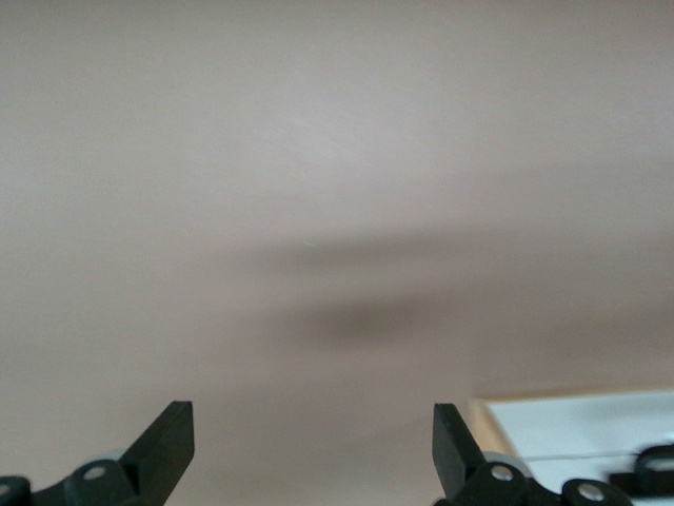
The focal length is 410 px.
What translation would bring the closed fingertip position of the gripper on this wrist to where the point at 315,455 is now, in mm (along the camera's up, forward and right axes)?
(-184, 341, -21)

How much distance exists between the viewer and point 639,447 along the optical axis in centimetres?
38.0

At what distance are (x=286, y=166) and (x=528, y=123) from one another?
10.25 inches

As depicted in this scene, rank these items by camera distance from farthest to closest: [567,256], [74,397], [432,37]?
[74,397], [567,256], [432,37]

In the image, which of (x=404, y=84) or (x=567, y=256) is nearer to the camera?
(x=404, y=84)

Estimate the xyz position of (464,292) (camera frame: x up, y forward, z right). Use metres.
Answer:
(-0.040, 0.465, 0.142)

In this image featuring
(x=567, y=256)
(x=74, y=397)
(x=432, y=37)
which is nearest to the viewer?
(x=432, y=37)

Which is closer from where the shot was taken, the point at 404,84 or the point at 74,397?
the point at 404,84

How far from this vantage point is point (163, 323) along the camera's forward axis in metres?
0.474

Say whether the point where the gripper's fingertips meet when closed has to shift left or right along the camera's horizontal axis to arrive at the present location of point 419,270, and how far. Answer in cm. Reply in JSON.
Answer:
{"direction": "right", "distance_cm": 10.0}

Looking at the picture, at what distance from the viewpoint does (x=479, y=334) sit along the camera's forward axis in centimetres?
47.5

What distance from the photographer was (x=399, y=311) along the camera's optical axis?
0.470 m

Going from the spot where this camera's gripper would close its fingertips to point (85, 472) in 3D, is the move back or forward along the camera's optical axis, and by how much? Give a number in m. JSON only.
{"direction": "back", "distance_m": 0.061}

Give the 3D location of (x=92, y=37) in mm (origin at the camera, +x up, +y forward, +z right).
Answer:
(226, 415, -255)

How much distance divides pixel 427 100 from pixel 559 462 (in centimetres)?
37.2

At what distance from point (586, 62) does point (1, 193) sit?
64.1 centimetres

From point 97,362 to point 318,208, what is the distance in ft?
1.059

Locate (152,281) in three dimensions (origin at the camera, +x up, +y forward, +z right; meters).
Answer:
(-0.028, 0.464, -0.215)

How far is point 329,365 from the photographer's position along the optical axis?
482mm

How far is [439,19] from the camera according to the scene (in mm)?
411

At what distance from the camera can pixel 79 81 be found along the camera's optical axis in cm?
42.4

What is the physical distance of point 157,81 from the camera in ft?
1.389

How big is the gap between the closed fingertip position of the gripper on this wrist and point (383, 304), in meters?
0.310

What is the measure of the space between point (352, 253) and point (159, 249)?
8.52 inches

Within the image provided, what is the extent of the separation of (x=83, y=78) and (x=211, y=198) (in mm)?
178

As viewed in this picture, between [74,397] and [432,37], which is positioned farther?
[74,397]

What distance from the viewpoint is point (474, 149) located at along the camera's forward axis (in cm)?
43.5
